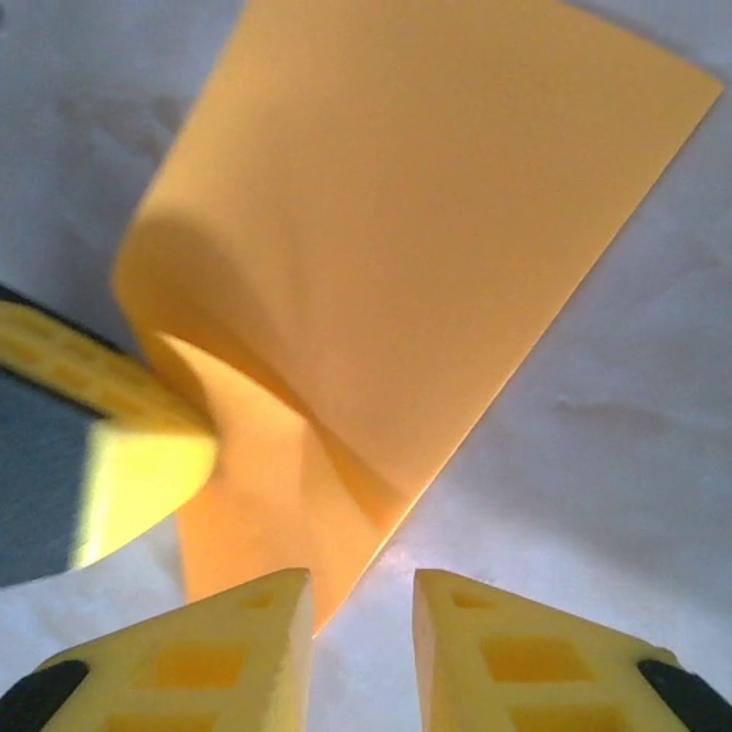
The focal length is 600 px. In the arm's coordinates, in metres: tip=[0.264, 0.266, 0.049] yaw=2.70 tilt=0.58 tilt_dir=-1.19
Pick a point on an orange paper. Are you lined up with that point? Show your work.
Orange paper: at (395, 182)
Where the gripper would land: (447, 521)
Gap right in the picture: about -0.012 m
Gap up in the picture: about 0.074 m
Picture right, in the arm's axes = (cos(yaw), sin(yaw)) = (cos(2.70), sin(2.70)) = (-0.904, 0.427)
Picture up, in the arm's axes = (-sin(yaw), cos(yaw)) = (-0.427, -0.904)
Move = gap right * picture right + gap up * picture up = -0.012 * (-0.904, 0.427) + 0.074 * (-0.427, -0.904) = (-0.021, -0.072) m
New position = tip + move = (0.264, 0.266) + (-0.021, -0.072) = (0.243, 0.194) m
Length of the move = sqrt((-0.021)^2 + (-0.072)^2) = 0.075 m
Lined up (within 0.02 m)? 0.075 >= 0.02, so no
